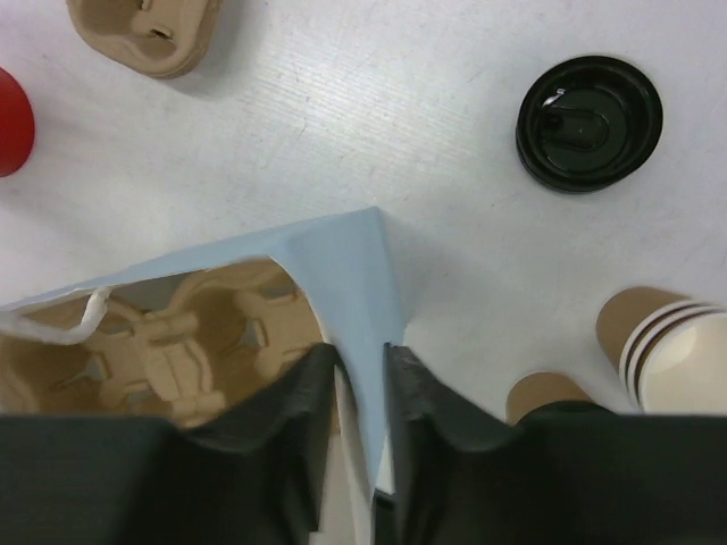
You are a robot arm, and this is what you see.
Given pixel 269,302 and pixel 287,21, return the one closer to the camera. pixel 269,302
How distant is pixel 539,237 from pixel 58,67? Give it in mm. about 444 mm
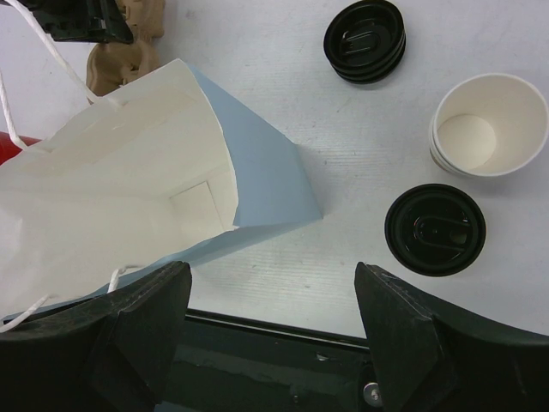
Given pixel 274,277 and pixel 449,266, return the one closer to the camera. pixel 449,266
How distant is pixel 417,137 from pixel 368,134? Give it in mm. about 58 mm
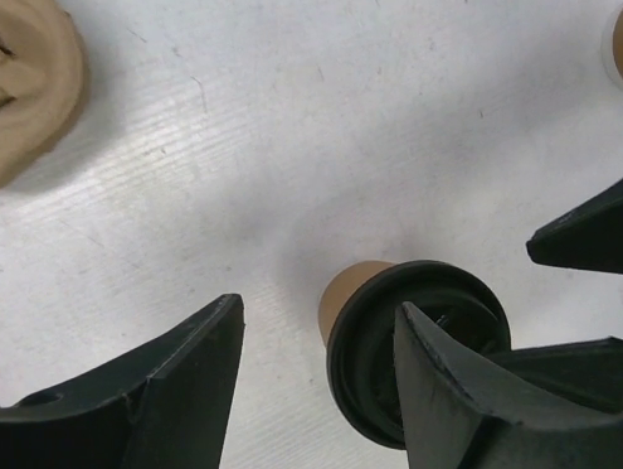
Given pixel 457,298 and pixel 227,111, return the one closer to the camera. pixel 457,298
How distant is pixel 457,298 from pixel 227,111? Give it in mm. about 162 mm
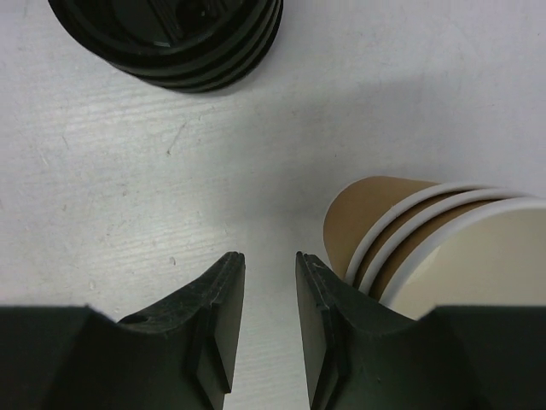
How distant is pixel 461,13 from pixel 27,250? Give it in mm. about 292 mm
